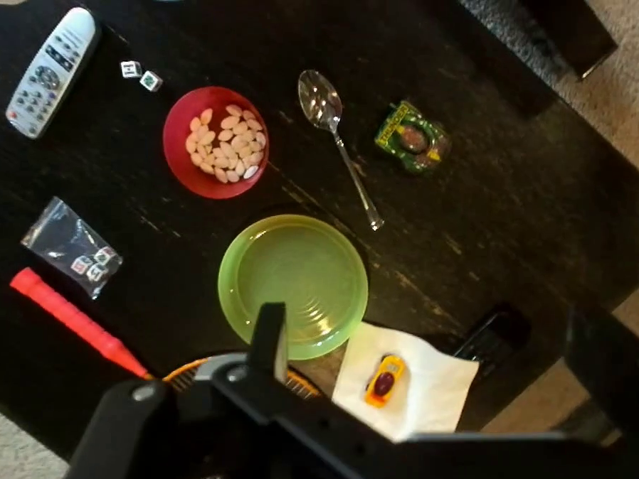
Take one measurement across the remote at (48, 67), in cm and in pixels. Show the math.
True size ~ 5.3 cm
Endpoints: (32, 58), (73, 83)
Size in pixels = sqrt((73 - 32)**2 + (83 - 58)**2) = 48 px
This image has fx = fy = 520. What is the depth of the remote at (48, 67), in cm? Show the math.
Distance = focal length * true size / size in pixels = 520 * 5.3 / 48 = 57.4 cm
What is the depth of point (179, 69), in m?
0.609
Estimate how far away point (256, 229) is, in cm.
64.4
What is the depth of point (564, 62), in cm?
89.1
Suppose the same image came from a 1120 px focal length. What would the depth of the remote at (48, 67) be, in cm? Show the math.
Distance = focal length * true size / size in pixels = 1120 * 5.3 / 48 = 123.7 cm
